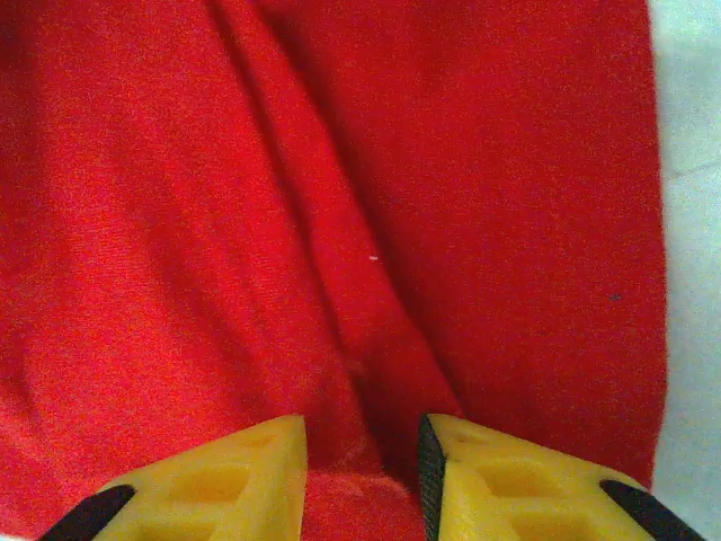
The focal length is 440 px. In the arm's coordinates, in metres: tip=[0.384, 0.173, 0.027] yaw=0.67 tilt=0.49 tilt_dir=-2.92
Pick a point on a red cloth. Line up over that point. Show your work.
Red cloth: at (358, 216)
Where the gripper would land: (379, 415)
Offset right in the picture ~ -0.005 m
Offset up in the picture ~ 0.045 m
Picture right, in the arm's axes = (cos(yaw), sin(yaw)) = (cos(0.67), sin(0.67)) = (0.784, 0.621)
Picture up, in the arm's axes = (-sin(yaw), cos(yaw)) = (-0.621, 0.784)
Move = offset right * picture right + offset up * picture up = -0.005 * (0.784, 0.621) + 0.045 * (-0.621, 0.784) = (-0.032, 0.032) m
Target = tip + move = (0.384, 0.173) + (-0.032, 0.032) = (0.352, 0.205) m
Length of the move = sqrt((-0.032)**2 + 0.032**2) = 0.045 m
Lined up before the move (within 0.02 m)? 0.045 >= 0.02, so no
